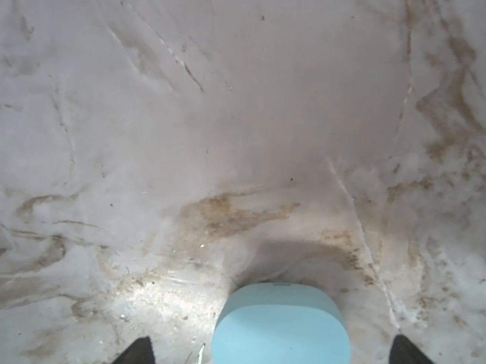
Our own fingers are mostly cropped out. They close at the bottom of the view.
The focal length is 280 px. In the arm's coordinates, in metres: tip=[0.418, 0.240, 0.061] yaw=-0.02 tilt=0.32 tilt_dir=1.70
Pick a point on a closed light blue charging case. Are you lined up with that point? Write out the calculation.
Closed light blue charging case: pixel (279, 340)
Going straight down, the gripper lands at: (275, 322)
Offset right in the image ~ 0.002 m
Offset up in the image ~ -0.008 m
Image right, in the arm's axes = (cos(yaw), sin(yaw)) = (cos(-0.02), sin(-0.02)) = (1.000, -0.020)
Image up, in the arm's axes = (-sin(yaw), cos(yaw)) = (0.020, 1.000)
Move = offset right * image right + offset up * image up = 0.002 * (1.000, -0.020) + (-0.008) * (0.020, 1.000) = (0.002, -0.008) m
Target = tip + move = (0.418, 0.240) + (0.002, -0.008) = (0.420, 0.232) m
Length of the move = sqrt(0.002**2 + (-0.008)**2) = 0.008 m
Lined up (within 0.02 m)? 0.008 < 0.02, so yes
